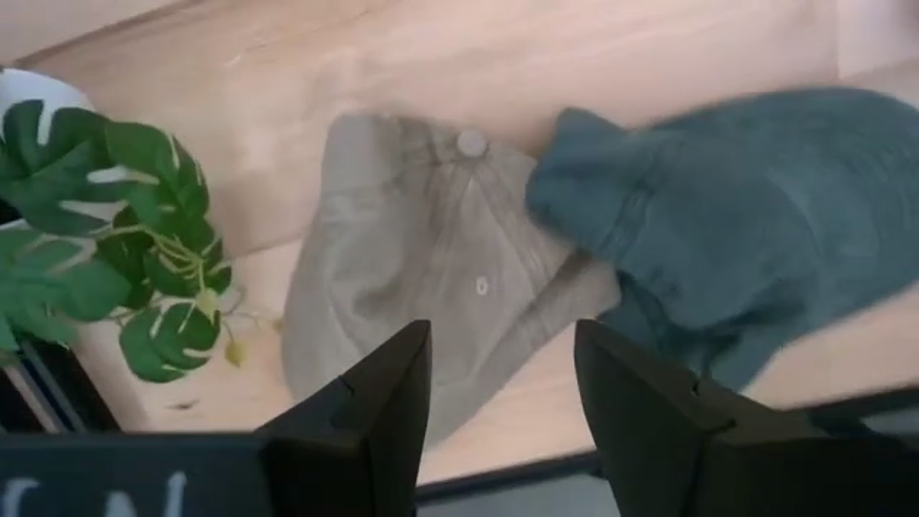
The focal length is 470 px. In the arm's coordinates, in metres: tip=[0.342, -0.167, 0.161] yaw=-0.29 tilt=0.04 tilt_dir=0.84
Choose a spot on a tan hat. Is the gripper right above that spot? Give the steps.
Tan hat: pixel (432, 244)
Where the gripper would land: (479, 213)
Offset right in the picture ≈ -0.025 m
Offset up in the picture ≈ -0.015 m
Picture right, in the arm's axes = (cos(yaw), sin(yaw)) = (cos(-0.29), sin(-0.29)) = (0.958, -0.286)
Picture up, in the arm's axes = (-sin(yaw), cos(yaw)) = (0.286, 0.958)
Move = offset right × picture right + offset up × picture up = -0.025 × (0.958, -0.286) + (-0.015) × (0.286, 0.958) = (-0.028, -0.007) m
New position = tip + move = (0.342, -0.167) + (-0.028, -0.007) = (0.314, -0.174) m
Distance to move = √((-0.028)² + (-0.007)²) = 0.029 m
Lined up (within 0.02 m)? 0.029 ≥ 0.02, so no
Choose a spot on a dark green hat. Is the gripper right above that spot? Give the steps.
Dark green hat: pixel (718, 203)
Where the gripper would land: (479, 213)
Offset right in the picture ≈ 0.111 m
Offset up in the picture ≈ 0.011 m
Picture right, in the arm's axes = (cos(yaw), sin(yaw)) = (cos(-0.29), sin(-0.29)) = (0.958, -0.286)
Picture up, in the arm's axes = (-sin(yaw), cos(yaw)) = (0.286, 0.958)
Move = offset right × picture right + offset up × picture up = 0.111 × (0.958, -0.286) + 0.011 × (0.286, 0.958) = (0.109, -0.021) m
New position = tip + move = (0.342, -0.167) + (0.109, -0.021) = (0.451, -0.188) m
Distance to move = √(0.109² + (-0.021)²) = 0.111 m
Lined up (within 0.02 m)? 0.111 ≥ 0.02, so no
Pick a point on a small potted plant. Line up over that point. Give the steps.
Small potted plant: pixel (101, 216)
Where the gripper would land: (479, 213)
Offset right in the picture ≈ -0.169 m
Offset up in the picture ≈ 0.009 m
Picture right, in the arm's axes = (cos(yaw), sin(yaw)) = (cos(-0.29), sin(-0.29)) = (0.958, -0.286)
Picture up, in the arm's axes = (-sin(yaw), cos(yaw)) = (0.286, 0.958)
Move = offset right × picture right + offset up × picture up = -0.169 × (0.958, -0.286) + 0.009 × (0.286, 0.958) = (-0.159, 0.057) m
New position = tip + move = (0.342, -0.167) + (-0.159, 0.057) = (0.183, -0.110) m
Distance to move = √((-0.159)² + 0.057²) = 0.169 m
Lined up before moving (within 0.02 m)? 0.169 ≥ 0.02, so no
